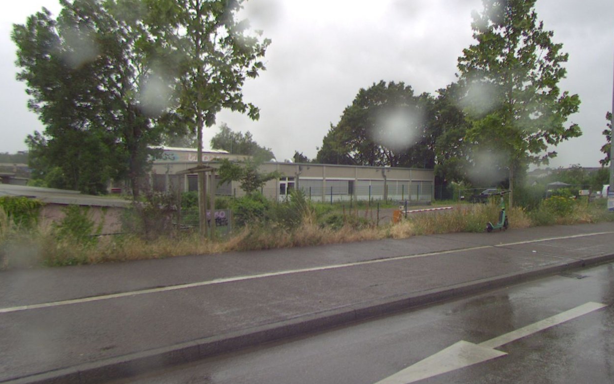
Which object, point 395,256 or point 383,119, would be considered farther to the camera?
point 383,119

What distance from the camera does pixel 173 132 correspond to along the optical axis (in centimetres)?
4021

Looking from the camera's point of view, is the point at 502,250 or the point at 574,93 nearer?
the point at 502,250

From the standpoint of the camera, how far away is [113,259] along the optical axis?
26.5 feet

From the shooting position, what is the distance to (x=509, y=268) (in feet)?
27.7

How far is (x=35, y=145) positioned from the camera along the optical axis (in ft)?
104

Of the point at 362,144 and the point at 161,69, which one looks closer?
the point at 161,69

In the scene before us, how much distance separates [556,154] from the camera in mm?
16876

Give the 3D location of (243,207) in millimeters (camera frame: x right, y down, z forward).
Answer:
(-3122, 734, 24160)

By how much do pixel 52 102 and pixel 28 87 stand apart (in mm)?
1741

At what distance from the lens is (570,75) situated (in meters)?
17.0

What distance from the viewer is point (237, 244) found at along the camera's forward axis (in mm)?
9525

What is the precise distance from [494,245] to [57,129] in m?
26.8

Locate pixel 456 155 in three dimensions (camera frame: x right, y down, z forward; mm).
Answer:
(17633, -4146, 57686)

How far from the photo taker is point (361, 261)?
865 centimetres

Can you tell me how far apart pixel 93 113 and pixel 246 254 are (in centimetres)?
2574

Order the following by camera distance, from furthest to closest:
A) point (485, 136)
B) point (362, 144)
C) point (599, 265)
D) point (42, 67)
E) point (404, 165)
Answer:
point (362, 144) → point (404, 165) → point (42, 67) → point (485, 136) → point (599, 265)

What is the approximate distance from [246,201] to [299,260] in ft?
53.4

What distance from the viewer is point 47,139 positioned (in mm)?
31770

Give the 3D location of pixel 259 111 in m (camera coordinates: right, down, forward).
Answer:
(-1.04, -1.71, 10.89)

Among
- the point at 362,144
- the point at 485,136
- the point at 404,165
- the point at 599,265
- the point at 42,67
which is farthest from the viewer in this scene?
the point at 362,144

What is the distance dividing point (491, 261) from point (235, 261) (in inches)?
187

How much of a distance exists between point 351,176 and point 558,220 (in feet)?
120
